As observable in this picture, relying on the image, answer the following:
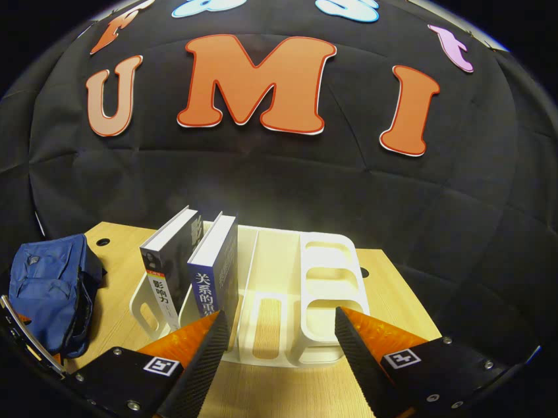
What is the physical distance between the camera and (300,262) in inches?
13.05

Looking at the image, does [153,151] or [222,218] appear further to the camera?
[153,151]

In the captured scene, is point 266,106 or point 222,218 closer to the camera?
point 222,218

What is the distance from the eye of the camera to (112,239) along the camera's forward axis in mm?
559

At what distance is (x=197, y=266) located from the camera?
19.6 cm

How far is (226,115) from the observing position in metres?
0.440

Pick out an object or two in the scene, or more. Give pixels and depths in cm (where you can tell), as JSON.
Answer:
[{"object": "grey-covered book", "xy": [169, 261], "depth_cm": 23.6}, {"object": "blue book", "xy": [215, 271], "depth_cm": 20.9}, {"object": "schoolbag", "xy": [47, 287]}]

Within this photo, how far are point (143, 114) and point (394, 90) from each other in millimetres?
641

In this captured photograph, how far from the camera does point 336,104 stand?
16.61 inches

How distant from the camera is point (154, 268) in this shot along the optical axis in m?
0.215

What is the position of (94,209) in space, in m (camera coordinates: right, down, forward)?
(-0.721, -0.011, 0.603)

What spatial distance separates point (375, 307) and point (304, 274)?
282 mm

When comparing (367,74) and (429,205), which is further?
(429,205)

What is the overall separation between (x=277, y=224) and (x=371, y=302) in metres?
0.354

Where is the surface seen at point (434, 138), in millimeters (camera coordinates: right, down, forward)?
(429, -228, 442)

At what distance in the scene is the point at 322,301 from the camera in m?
0.282

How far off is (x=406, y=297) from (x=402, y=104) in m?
0.571

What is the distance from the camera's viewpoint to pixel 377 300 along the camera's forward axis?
450 millimetres
